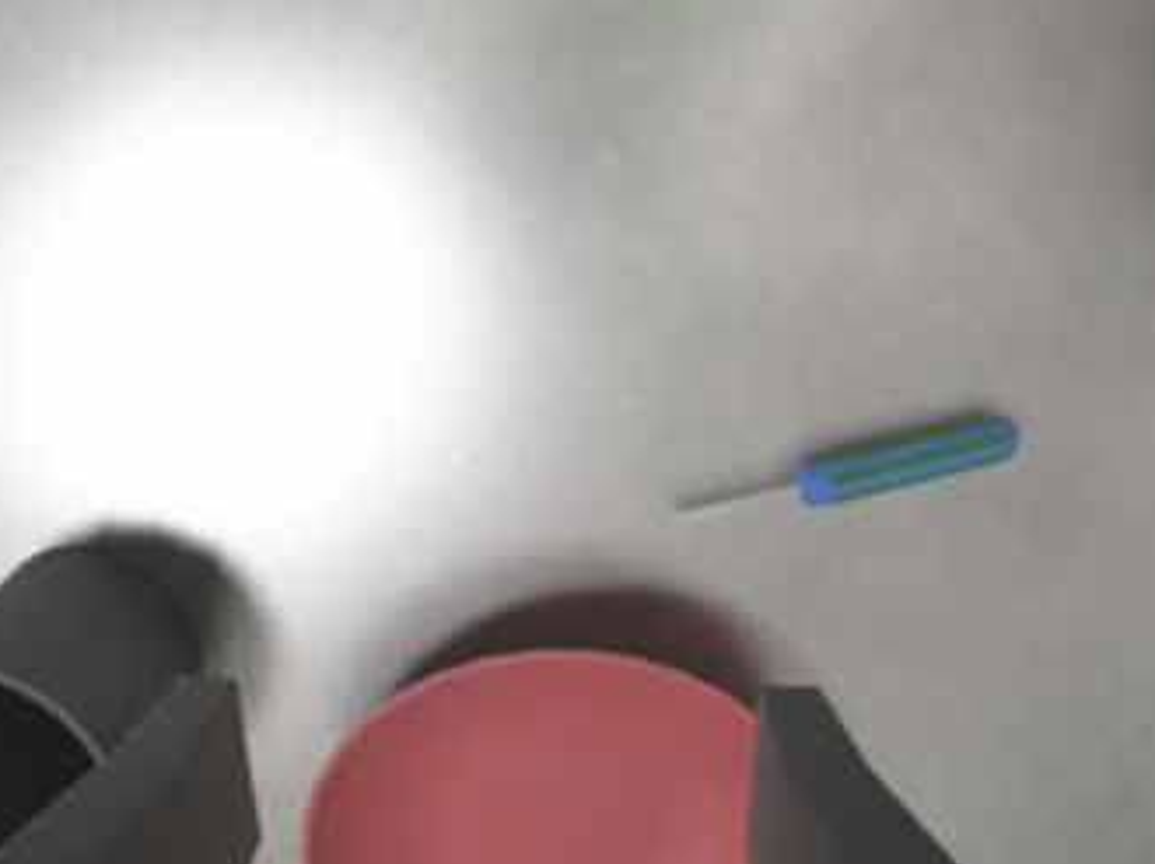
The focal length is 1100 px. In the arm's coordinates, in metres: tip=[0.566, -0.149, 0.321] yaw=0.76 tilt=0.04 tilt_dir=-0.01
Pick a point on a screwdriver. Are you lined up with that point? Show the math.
Screwdriver: pixel (887, 466)
Going straight down, the gripper lands at: (529, 329)
Gap right in the image: about 0.115 m
Gap up in the image: about -0.040 m
Image right, in the arm's axes = (cos(yaw), sin(yaw)) = (cos(0.76), sin(0.76)) = (0.725, 0.689)
Image up, in the arm's axes = (-sin(yaw), cos(yaw)) = (-0.689, 0.725)
Move = gap right * image right + gap up * image up = 0.115 * (0.725, 0.689) + (-0.040) * (-0.689, 0.725) = (0.111, 0.050) m
Goal = tip + move = (0.566, -0.149) + (0.111, 0.050) = (0.677, -0.099) m
Distance to move = sqrt(0.111^2 + 0.050^2) = 0.122 m
Lined up (within 0.02 m)? 0.122 >= 0.02, so no
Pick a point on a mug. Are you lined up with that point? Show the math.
Mug: pixel (61, 652)
Going straight down, the gripper lands at: (529, 329)
Gap right in the image: about -0.140 m
Gap up in the image: about -0.081 m
Image right, in the arm's axes = (cos(yaw), sin(yaw)) = (cos(0.76), sin(0.76)) = (0.725, 0.689)
Image up, in the arm's axes = (-sin(yaw), cos(yaw)) = (-0.689, 0.725)
Move = gap right * image right + gap up * image up = -0.140 * (0.725, 0.689) + (-0.081) * (-0.689, 0.725) = (-0.046, -0.155) m
Goal = tip + move = (0.566, -0.149) + (-0.046, -0.155) = (0.520, -0.304) m
Distance to move = sqrt((-0.046)^2 + (-0.155)^2) = 0.162 m
Lined up (within 0.02 m)? 0.162 >= 0.02, so no
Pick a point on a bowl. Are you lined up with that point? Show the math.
Bowl: pixel (544, 848)
Going straight down, the gripper lands at: (529, 329)
Gap right in the image: about 0.004 m
Gap up in the image: about -0.199 m
Image right, in the arm's axes = (cos(yaw), sin(yaw)) = (cos(0.76), sin(0.76)) = (0.725, 0.689)
Image up, in the arm's axes = (-sin(yaw), cos(yaw)) = (-0.689, 0.725)
Move = gap right * image right + gap up * image up = 0.004 * (0.725, 0.689) + (-0.199) * (-0.689, 0.725) = (0.140, -0.142) m
Goal = tip + move = (0.566, -0.149) + (0.140, -0.142) = (0.706, -0.291) m
Distance to move = sqrt(0.140^2 + (-0.142)^2) = 0.199 m
Lined up (within 0.02 m)? 0.199 >= 0.02, so no
